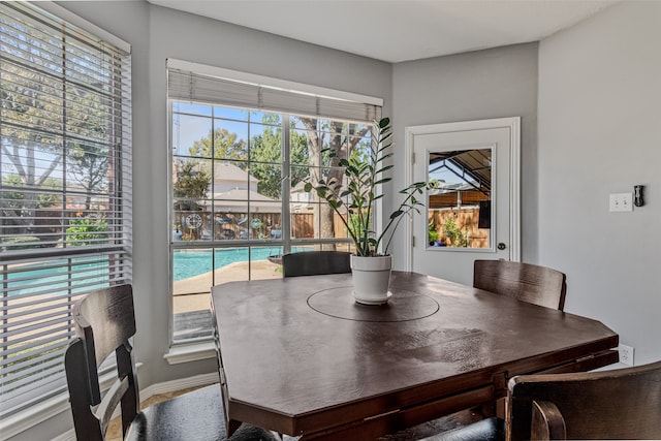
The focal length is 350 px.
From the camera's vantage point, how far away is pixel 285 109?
8.80 feet

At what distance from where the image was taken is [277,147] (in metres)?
2.75

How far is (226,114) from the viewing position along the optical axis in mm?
2549

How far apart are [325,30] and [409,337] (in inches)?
92.9

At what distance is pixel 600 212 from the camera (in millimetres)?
2312

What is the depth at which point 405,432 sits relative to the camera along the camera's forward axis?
1411 millimetres

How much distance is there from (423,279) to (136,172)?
1840 millimetres

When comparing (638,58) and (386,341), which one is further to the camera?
(638,58)

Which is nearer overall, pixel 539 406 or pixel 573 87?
pixel 539 406

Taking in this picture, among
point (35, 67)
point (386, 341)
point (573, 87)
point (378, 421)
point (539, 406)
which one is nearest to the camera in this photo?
point (539, 406)

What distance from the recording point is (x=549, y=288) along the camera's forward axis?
141 centimetres

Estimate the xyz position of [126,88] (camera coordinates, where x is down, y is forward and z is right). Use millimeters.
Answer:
(-804, 2113, -1241)

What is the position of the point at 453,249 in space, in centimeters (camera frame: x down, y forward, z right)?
(25, 299, 106)

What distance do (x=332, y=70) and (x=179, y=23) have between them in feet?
3.82

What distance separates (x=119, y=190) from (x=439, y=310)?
76.0 inches

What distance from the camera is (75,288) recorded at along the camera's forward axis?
181cm

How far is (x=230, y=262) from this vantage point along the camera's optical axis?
2596 mm

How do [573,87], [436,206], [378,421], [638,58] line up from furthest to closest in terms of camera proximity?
1. [436,206]
2. [573,87]
3. [638,58]
4. [378,421]

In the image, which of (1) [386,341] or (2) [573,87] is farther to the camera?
(2) [573,87]

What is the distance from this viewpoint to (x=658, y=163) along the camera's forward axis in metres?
2.00

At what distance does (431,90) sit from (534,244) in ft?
5.06

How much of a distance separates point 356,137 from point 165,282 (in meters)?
1.93

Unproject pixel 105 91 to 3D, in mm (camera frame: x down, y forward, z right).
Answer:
(-741, 1994, -1290)
